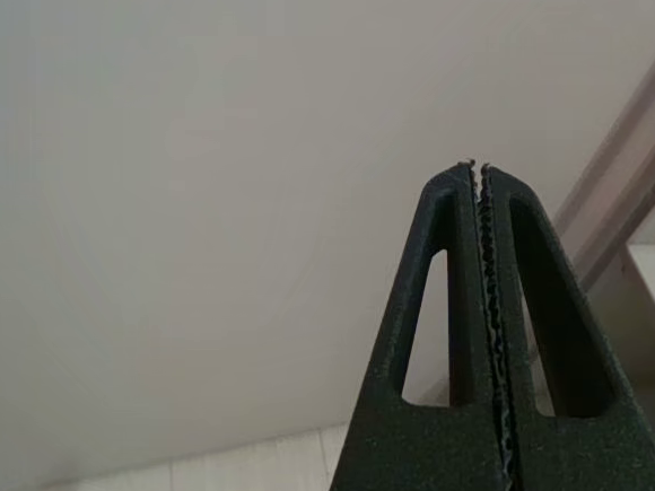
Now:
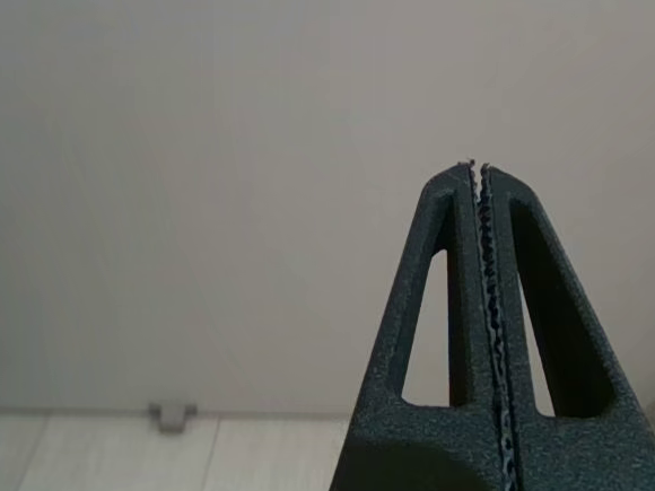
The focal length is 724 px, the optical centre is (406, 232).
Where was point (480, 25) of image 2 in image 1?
[218, 148]
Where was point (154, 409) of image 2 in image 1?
out of view
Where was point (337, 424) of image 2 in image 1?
[124, 474]
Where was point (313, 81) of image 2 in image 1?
[39, 216]
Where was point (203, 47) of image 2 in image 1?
out of view
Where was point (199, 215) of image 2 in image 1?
out of view
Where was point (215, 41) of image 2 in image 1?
out of view
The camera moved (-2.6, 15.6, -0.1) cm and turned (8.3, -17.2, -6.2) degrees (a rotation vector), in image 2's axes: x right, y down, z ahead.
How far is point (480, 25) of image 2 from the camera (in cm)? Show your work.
In image 1: (218, 148)
Lens distortion: small
Corrected for the turn = (218, 148) rotated by (-8.3, 17.2, 6.2) degrees = (444, 247)
Parallax in y = 247 − 25 = 222 px
Pixels from centre = 247 − 232 = 15 px
Depth = (focal length × move down − pixels from centre × move ahead) ÷ parallax = (724 × 15.6 − 15 × (-0.1)) ÷ 222 = (11294.4 − (-1.5)) ÷ 222 = 11295.9 ÷ 222 = 50.9 cm
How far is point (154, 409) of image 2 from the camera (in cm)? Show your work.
In image 1: out of view, so can't triangulate
Depth ≈ 82.9 cm
